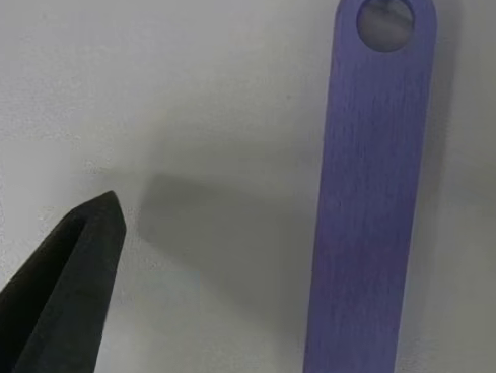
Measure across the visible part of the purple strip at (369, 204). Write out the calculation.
Actual size ≈ 1.7 cm
Endpoints: (320, 199), (413, 209)
Apparent size = √((413 - 320)² + (209 - 199)²) = 94 px
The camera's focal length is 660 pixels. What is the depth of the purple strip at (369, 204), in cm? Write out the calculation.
Distance = focal length · actual size / apparent size = 660 · 1.7 / 94 = 11.9 cm
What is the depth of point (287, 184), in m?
0.129
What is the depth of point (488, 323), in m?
0.133
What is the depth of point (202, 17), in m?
0.123
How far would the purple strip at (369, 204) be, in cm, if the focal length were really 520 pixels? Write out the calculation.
Distance = focal length · actual size / apparent size = 520 · 1.7 / 94 = 9.4 cm
